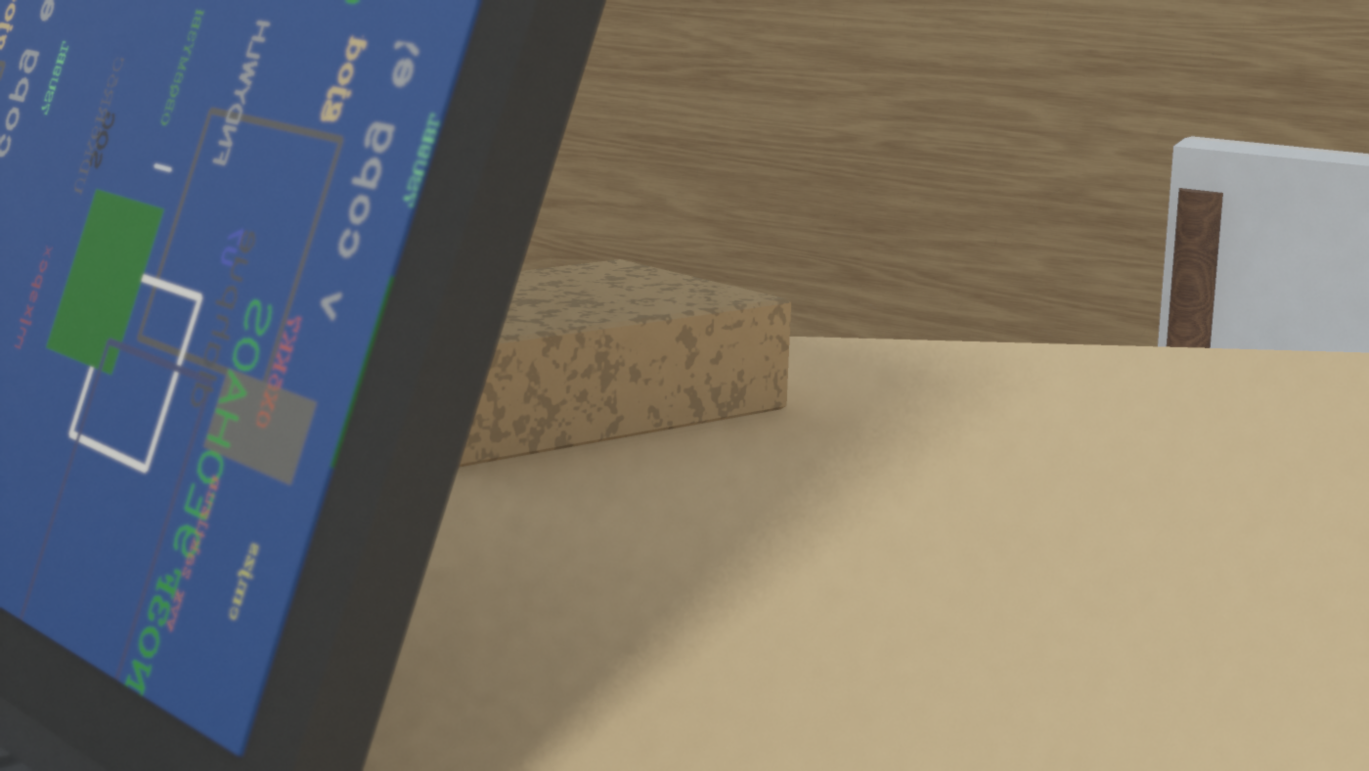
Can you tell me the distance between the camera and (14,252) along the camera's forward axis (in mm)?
299

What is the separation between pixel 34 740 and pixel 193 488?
0.035 meters

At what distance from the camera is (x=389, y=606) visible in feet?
0.773

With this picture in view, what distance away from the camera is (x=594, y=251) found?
3.028m

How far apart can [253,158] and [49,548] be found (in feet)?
0.171

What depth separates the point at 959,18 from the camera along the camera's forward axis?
2.703m

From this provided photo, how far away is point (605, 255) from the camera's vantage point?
302.0 cm

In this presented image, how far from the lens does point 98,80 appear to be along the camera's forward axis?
0.964ft

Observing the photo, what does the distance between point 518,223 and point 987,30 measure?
2506 millimetres

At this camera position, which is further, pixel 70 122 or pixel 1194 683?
pixel 1194 683

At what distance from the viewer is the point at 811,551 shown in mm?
385

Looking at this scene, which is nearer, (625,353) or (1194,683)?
(1194,683)

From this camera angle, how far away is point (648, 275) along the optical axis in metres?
0.494

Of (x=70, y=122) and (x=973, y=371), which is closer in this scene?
(x=70, y=122)

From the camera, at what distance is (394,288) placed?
0.239 m

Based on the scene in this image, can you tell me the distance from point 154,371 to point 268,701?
0.048 m

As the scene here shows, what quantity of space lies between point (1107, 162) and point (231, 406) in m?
2.450

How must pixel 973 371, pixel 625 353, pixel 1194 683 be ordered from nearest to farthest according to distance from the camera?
pixel 1194 683, pixel 625 353, pixel 973 371

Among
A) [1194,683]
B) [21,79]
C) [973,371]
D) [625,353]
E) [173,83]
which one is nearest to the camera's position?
[173,83]

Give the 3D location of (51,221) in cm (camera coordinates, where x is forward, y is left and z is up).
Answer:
(29.4, 7.7, 2.0)

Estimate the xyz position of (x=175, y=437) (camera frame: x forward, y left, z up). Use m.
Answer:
(0.261, 0.055, -0.006)

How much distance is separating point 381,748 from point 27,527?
51 mm

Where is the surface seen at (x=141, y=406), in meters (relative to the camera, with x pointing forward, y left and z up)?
(0.268, 0.061, -0.002)
